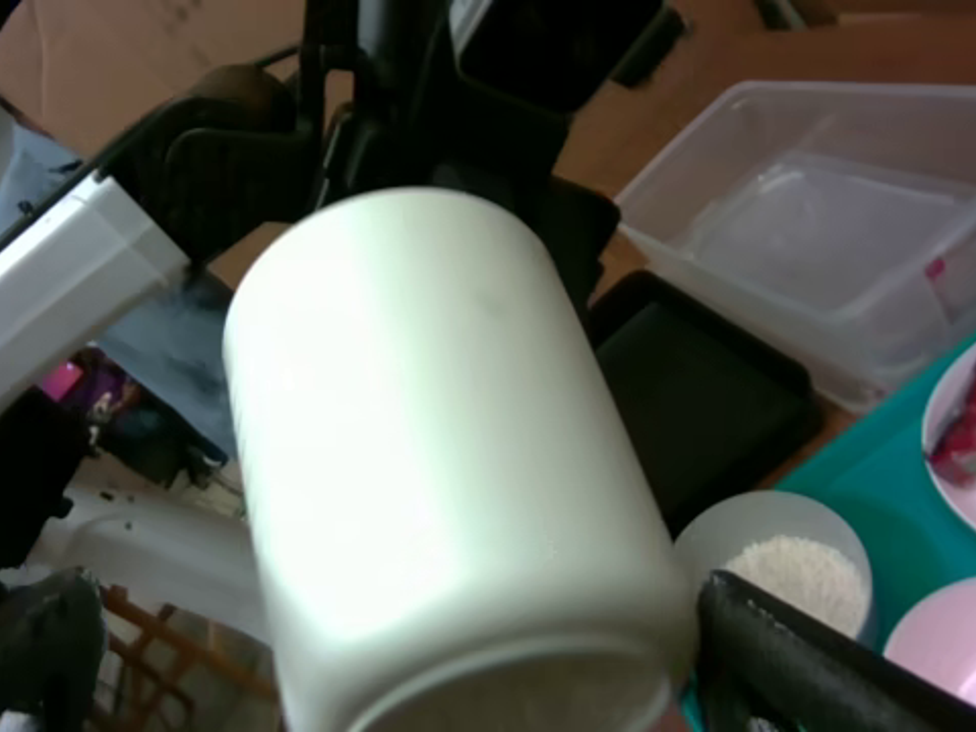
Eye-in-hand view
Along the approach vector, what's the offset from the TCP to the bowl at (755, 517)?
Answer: Approximately 27.8 cm
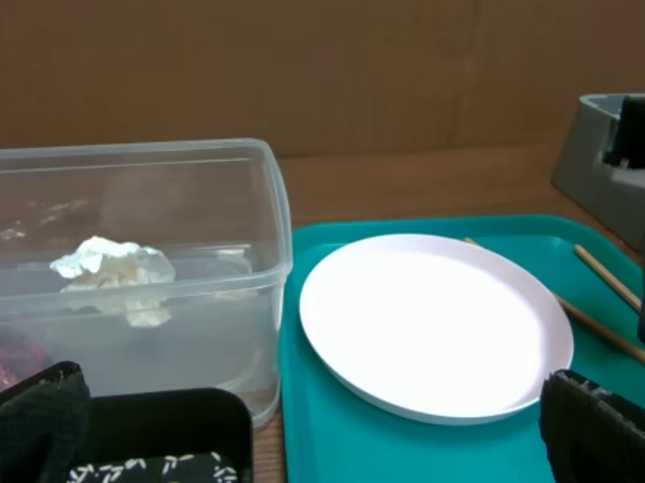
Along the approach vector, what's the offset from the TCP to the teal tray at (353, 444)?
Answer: Approximately 11.3 cm
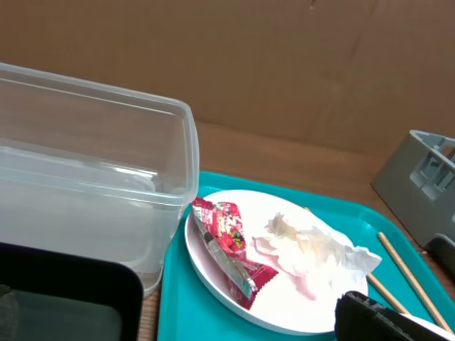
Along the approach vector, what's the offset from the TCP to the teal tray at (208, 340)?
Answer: Approximately 11.2 cm
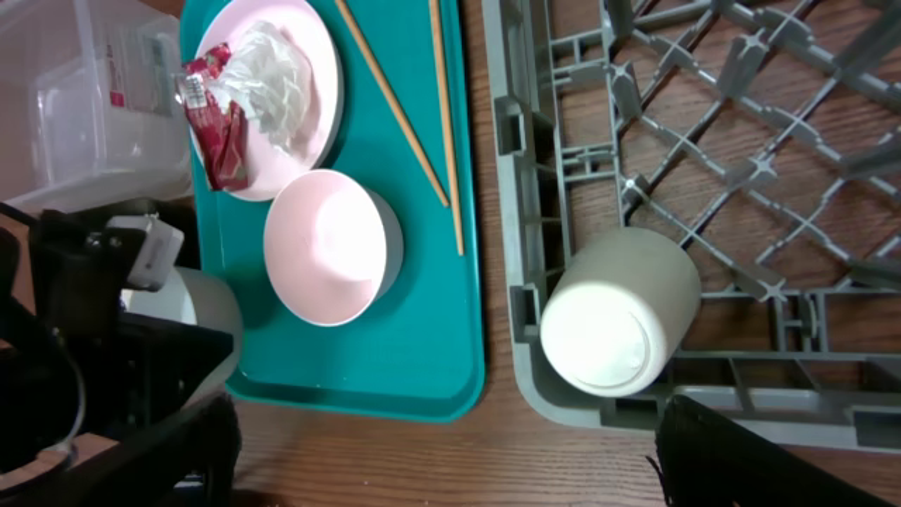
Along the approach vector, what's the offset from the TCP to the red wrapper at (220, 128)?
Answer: Approximately 35.7 cm
